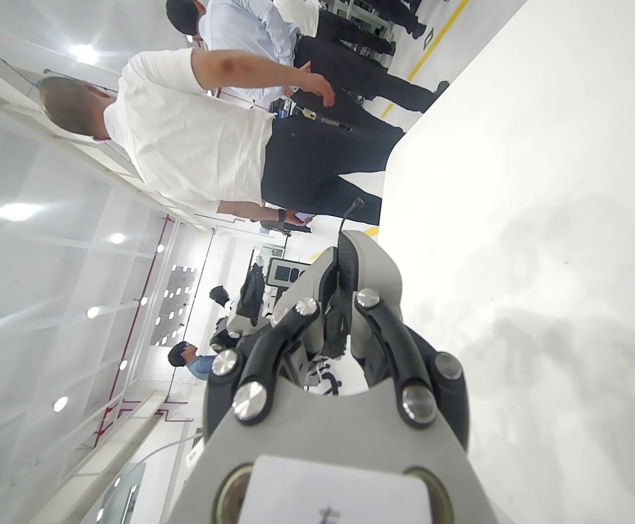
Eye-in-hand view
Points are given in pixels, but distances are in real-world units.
Between pixel (101,500) and pixel (156,263), the distance is 478.2 cm.
Between pixel (148,361) and pixel (285,376), the distance is 831.1 cm.
Between pixel (319,485) and pixel (419,173), the distance is 48.6 cm.
Pixel (521,262) lies at roughly 23.2 cm from the camera.
Of pixel (319,485) and pixel (156,263), the one nearer the lens is pixel (319,485).
